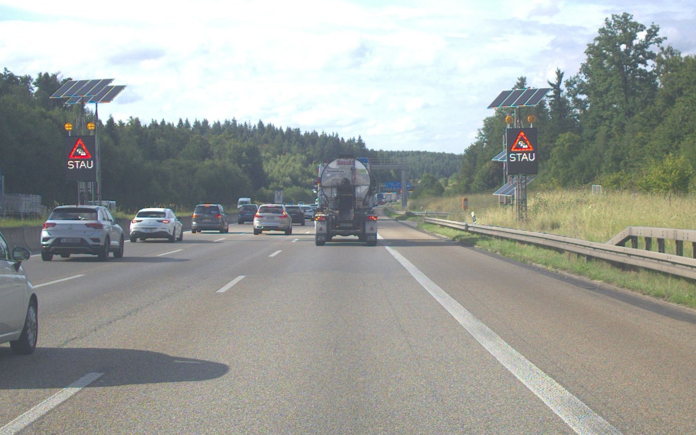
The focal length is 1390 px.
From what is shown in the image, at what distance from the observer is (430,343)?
16357 millimetres

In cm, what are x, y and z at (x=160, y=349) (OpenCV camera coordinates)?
(-210, 147, 1556)

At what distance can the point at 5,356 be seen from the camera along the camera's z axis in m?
13.0

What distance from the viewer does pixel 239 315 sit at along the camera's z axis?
20.3 meters

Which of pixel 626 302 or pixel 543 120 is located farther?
pixel 543 120

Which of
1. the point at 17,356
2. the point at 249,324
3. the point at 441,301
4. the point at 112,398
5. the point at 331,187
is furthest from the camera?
the point at 331,187

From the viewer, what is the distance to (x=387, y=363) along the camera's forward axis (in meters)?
14.2

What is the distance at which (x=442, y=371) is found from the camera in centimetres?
1365

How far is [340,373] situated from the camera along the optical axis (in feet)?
43.4

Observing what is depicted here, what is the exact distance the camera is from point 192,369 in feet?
44.4

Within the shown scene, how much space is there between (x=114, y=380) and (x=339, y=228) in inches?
1778

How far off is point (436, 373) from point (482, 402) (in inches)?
82.6

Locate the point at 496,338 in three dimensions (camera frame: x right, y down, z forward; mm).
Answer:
(1808, 1464, 16896)

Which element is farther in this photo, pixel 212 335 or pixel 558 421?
pixel 212 335

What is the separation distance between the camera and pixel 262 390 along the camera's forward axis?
12.1 meters

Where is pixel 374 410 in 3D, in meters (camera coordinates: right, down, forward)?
(0.20, 1.49, 10.80)

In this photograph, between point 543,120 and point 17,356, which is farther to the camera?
point 543,120

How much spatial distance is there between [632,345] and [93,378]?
6521mm

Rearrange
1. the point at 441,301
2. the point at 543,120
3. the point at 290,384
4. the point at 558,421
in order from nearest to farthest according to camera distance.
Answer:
1. the point at 558,421
2. the point at 290,384
3. the point at 441,301
4. the point at 543,120

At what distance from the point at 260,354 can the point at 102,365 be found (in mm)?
1923

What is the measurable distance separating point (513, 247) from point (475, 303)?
80.6 feet

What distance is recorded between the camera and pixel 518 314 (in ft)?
67.9

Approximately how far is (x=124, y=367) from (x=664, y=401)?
543 centimetres
